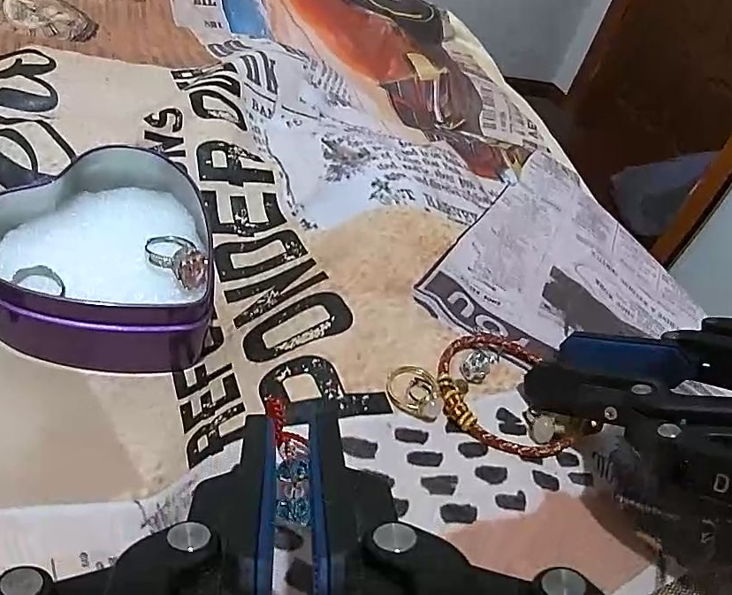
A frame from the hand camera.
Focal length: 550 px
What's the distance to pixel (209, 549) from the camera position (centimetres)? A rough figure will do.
approx. 7 centimetres
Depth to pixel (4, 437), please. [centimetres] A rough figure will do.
approx. 14 centimetres
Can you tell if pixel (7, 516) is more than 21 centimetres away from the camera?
no
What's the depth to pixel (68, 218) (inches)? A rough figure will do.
approx. 8 inches
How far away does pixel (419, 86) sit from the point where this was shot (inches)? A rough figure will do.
approx. 22 inches
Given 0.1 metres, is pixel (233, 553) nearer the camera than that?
yes
